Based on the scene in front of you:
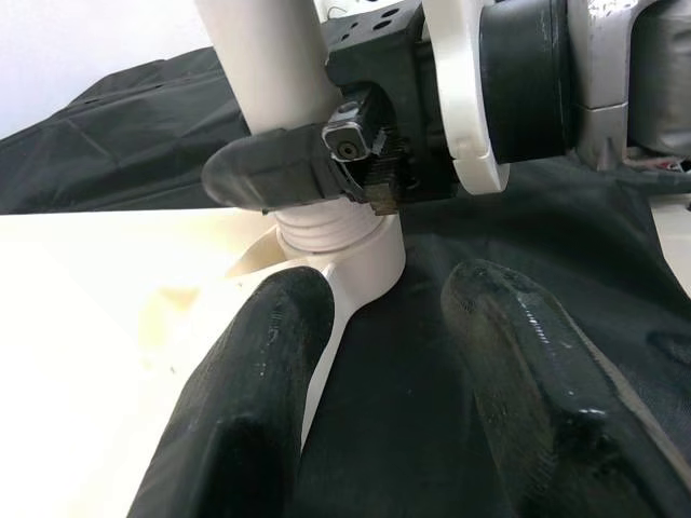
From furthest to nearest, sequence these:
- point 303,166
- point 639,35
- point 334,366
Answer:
1. point 334,366
2. point 303,166
3. point 639,35

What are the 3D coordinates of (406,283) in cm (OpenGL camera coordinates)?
(2.7, -1.1, -21.6)

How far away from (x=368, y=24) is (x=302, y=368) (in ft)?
0.341

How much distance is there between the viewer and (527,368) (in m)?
0.062

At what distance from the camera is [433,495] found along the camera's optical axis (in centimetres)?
14.5

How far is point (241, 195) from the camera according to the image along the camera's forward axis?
156mm

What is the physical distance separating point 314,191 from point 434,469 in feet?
0.341

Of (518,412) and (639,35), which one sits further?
(639,35)

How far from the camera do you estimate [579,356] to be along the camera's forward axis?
0.200 feet

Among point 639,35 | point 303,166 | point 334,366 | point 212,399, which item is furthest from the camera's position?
point 334,366

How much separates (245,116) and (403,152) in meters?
0.062

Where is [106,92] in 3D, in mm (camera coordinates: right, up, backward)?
(-327, 226, -575)

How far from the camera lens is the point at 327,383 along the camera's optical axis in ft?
0.611

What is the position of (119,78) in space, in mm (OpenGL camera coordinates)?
(-322, 255, -598)

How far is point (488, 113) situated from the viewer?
0.374ft

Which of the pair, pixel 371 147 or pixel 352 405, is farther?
pixel 352 405

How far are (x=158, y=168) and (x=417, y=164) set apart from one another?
0.292m

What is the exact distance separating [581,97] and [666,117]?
0.019 meters

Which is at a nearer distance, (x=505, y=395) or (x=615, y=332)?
(x=505, y=395)

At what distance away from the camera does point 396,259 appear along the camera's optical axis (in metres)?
0.207

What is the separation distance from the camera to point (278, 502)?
6.3 cm

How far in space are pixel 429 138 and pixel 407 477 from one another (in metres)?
0.114

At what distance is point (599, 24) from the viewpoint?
0.097m
